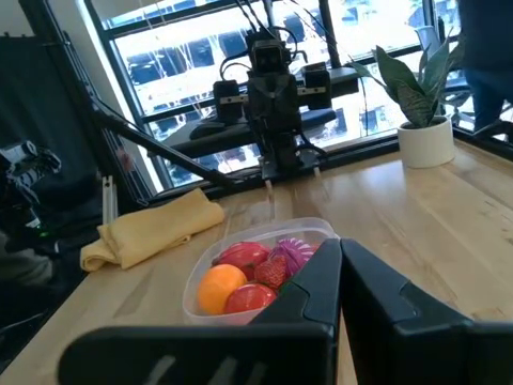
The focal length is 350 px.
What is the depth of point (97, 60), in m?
3.194
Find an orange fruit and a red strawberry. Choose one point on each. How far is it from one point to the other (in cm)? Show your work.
Orange fruit: at (223, 278), depth ≈ 36.1 cm
Red strawberry: at (271, 271), depth ≈ 36.0 cm
Gap across the image ≈ 5.1 cm
Depth gap = 36.1 − 36.0 = 0.1 cm
Total distance = √(gap across the image² + depth gap²) = √(5.1² + 0.1²) = 5.1 cm
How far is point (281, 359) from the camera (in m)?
0.036
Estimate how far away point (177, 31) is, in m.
3.283
